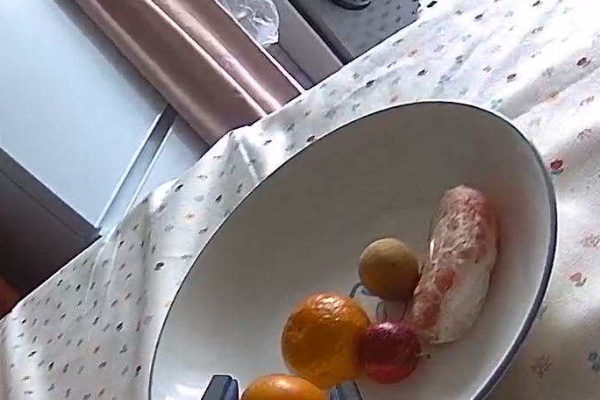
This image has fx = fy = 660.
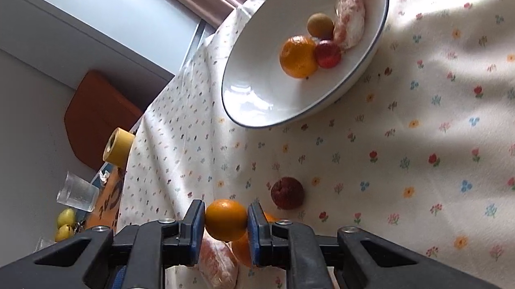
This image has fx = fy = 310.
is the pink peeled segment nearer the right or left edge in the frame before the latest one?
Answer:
Right
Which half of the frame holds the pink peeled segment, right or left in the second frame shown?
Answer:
Right
